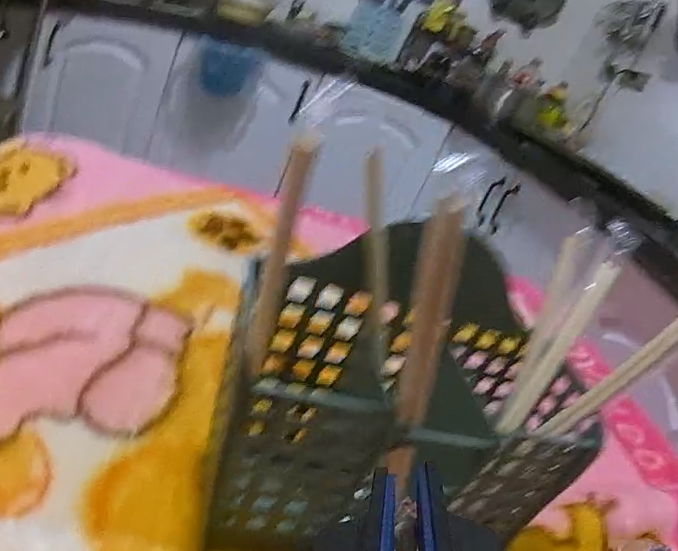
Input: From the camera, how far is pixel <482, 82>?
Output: The camera is 57.7 in from pixel <482, 82>.
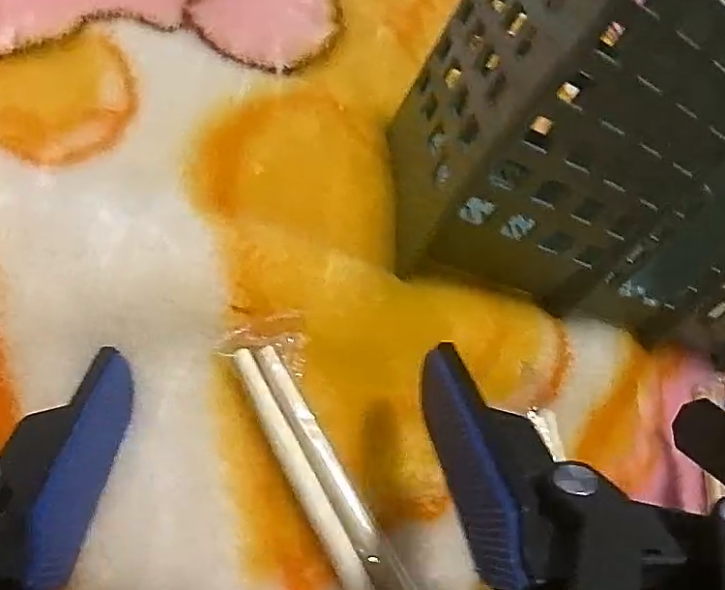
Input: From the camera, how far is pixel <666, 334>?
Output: The camera is 7.7 in from pixel <666, 334>.
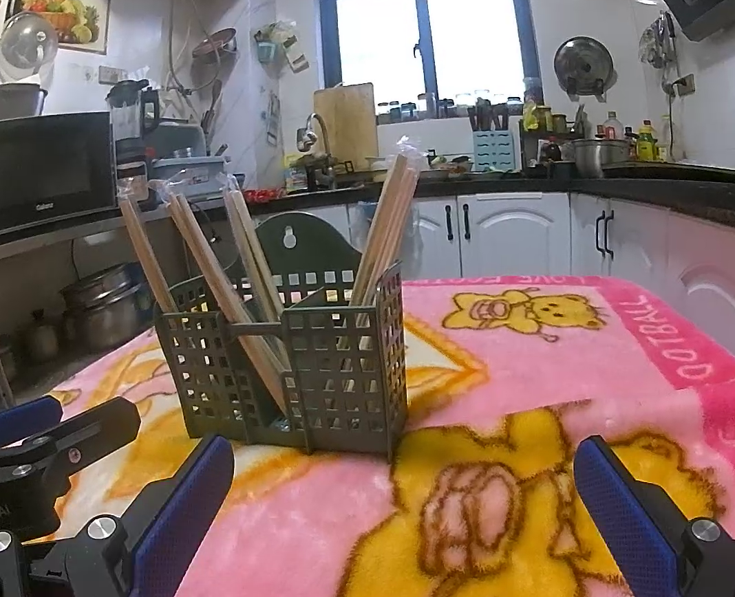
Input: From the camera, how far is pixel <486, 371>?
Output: The camera is 14.6 in from pixel <486, 371>.
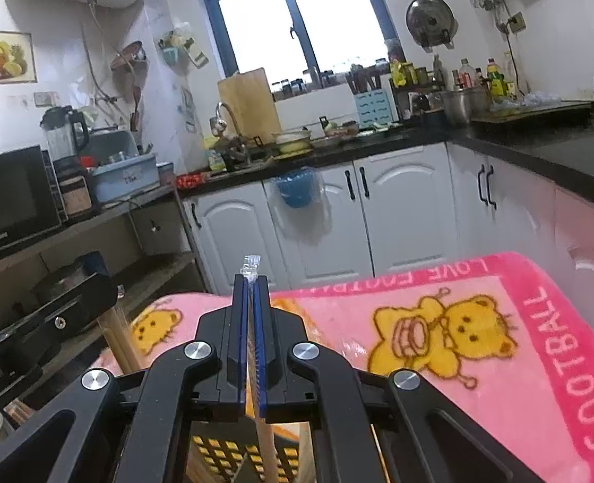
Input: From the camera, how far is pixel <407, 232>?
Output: The camera is 54.0 in from pixel <407, 232>.
